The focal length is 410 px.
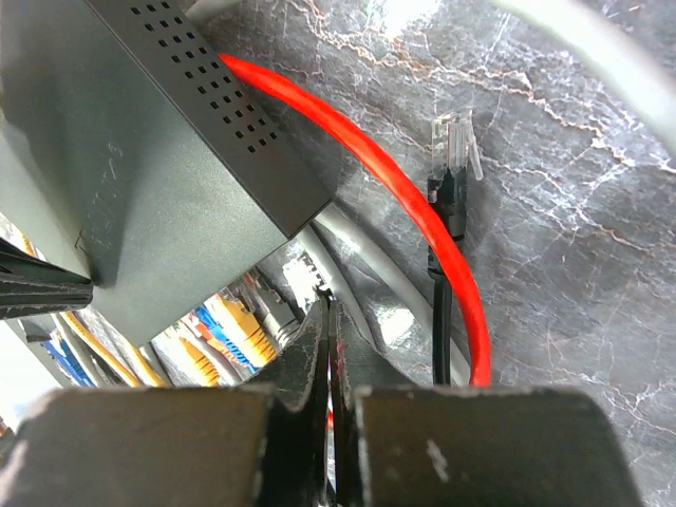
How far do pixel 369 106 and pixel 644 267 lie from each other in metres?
0.082

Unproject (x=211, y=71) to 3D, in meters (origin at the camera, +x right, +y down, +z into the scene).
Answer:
(-0.035, -0.052, 0.116)

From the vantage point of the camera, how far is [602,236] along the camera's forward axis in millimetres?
100

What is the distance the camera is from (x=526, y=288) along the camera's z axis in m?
0.117

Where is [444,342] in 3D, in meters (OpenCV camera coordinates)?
(0.033, 0.027, 0.125)

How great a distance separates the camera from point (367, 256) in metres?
0.137

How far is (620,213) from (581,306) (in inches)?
1.09

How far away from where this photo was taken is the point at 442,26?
0.326 ft

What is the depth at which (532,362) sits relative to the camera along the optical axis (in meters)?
0.125

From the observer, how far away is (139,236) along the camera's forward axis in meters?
0.146

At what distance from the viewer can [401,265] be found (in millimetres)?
136

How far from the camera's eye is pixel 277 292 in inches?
6.81

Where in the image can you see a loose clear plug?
(456, 143)

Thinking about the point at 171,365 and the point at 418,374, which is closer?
the point at 418,374

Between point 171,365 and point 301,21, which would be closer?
point 301,21

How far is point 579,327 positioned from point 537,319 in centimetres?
1.1

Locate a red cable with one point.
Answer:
[401,180]

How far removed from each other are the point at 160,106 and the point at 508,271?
0.105m
